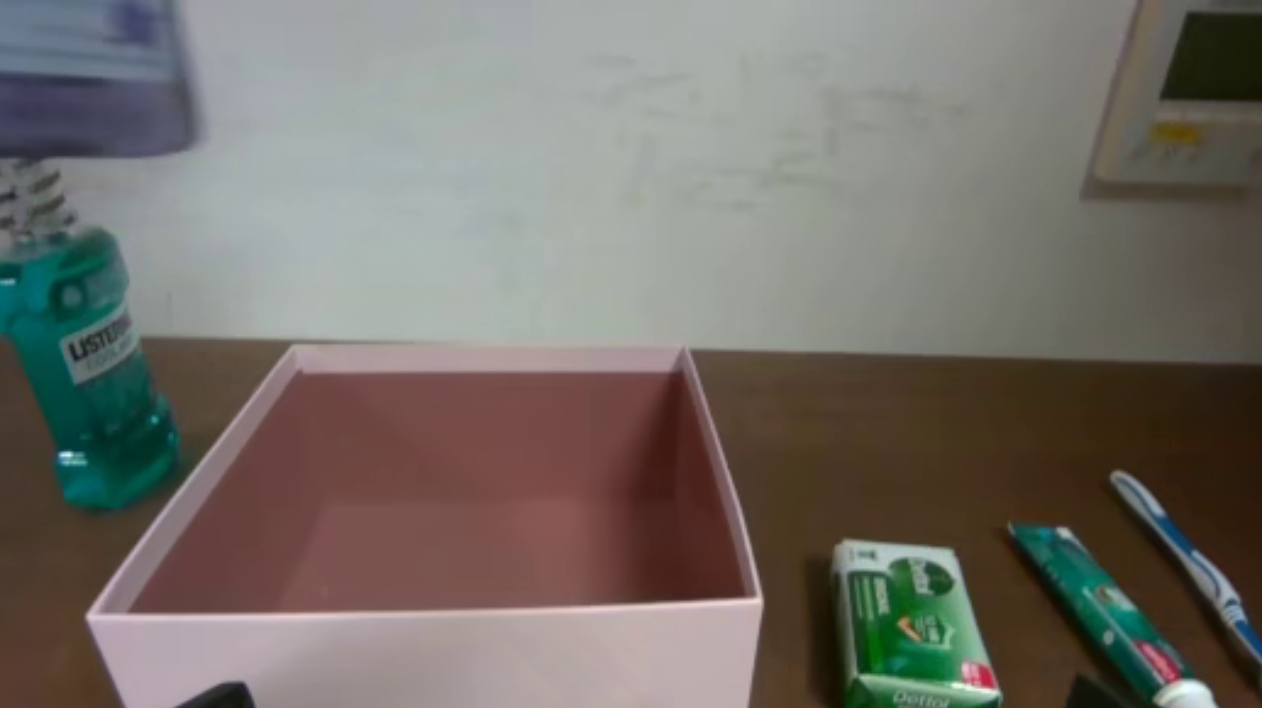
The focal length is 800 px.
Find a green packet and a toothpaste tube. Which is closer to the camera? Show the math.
Green packet: at (919, 662), depth ≈ 30.3 cm
Toothpaste tube: at (1097, 601), depth ≈ 35.1 cm
Comparison: 30.3 < 35.1
Closer: green packet
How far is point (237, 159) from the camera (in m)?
0.558
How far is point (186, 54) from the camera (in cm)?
52.3
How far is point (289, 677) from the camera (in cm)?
23.6
